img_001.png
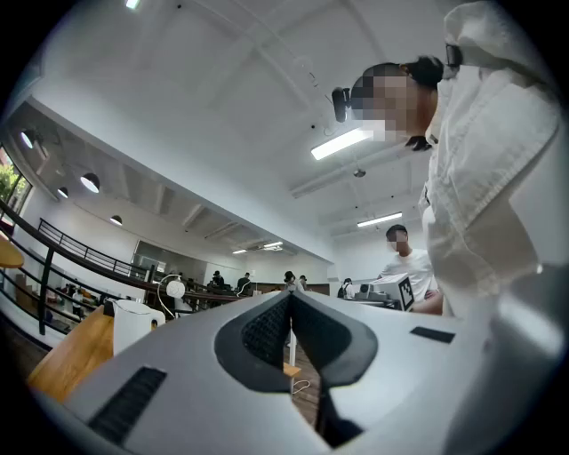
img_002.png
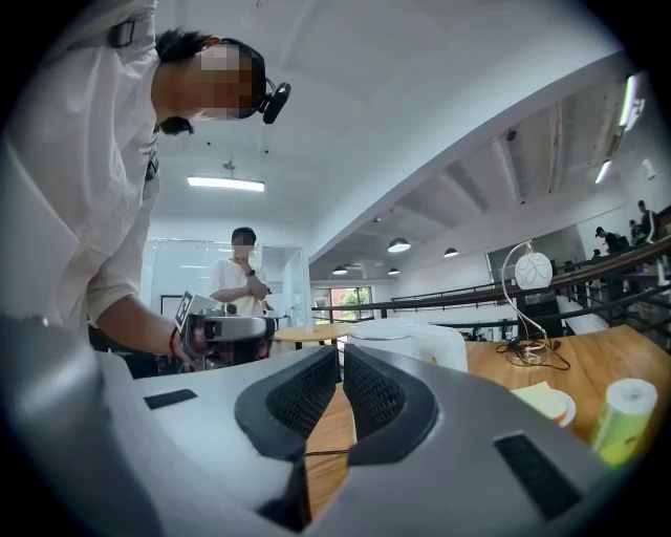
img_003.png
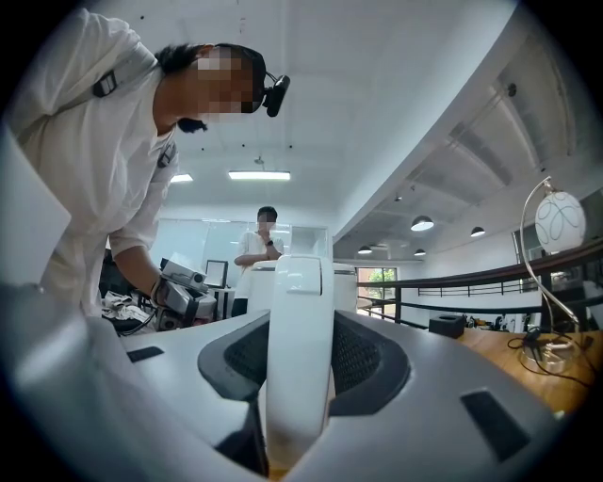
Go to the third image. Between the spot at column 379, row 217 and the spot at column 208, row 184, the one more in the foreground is the spot at column 208, row 184.
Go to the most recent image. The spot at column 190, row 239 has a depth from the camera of 333 cm.
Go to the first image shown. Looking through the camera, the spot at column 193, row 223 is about 544 cm away.
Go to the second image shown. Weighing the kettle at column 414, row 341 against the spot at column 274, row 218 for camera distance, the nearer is the kettle at column 414, row 341.
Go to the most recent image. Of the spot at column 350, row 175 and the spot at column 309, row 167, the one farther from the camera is the spot at column 309, row 167.
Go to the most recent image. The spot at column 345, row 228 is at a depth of 304 cm.
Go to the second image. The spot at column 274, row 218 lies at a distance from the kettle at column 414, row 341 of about 389 cm.
